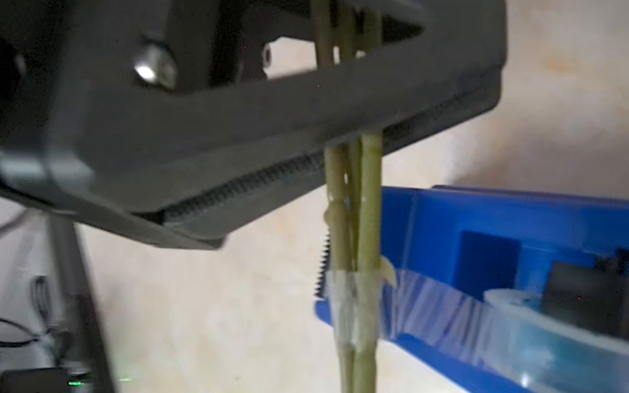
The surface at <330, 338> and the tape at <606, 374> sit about 7.4 inches from each other.
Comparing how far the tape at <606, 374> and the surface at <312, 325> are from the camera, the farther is the surface at <312, 325>.
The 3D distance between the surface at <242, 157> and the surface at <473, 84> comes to 1.8 inches.
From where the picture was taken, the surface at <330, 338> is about 10.7 inches away.
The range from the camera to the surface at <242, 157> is 3.9 inches.
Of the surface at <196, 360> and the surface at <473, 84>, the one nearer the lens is the surface at <473, 84>.
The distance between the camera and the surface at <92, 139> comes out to 3.7 inches.
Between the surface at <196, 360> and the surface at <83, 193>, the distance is 11.7 inches.
